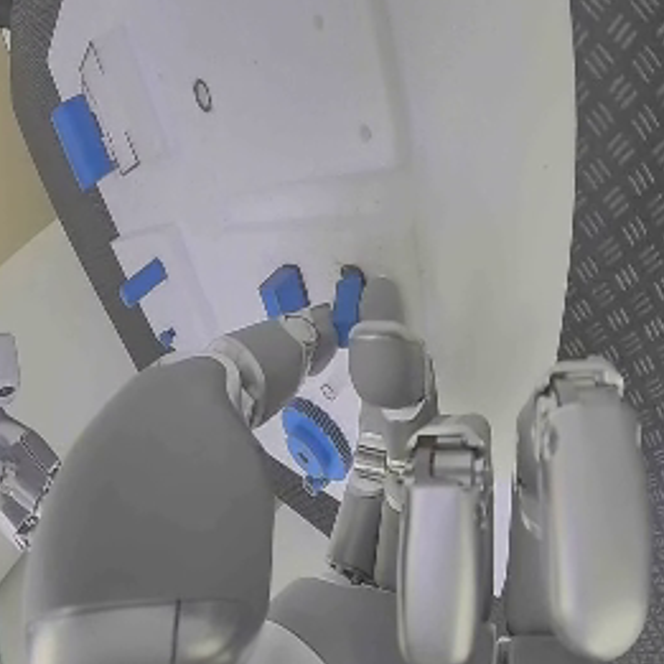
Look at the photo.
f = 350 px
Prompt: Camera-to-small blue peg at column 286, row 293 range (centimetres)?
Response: The small blue peg at column 286, row 293 sits about 15.0cm away.

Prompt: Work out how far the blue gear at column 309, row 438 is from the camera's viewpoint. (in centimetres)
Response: I'd say 22.7cm.

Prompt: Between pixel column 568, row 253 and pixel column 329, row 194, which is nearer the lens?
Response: Pixel column 568, row 253 is in front.

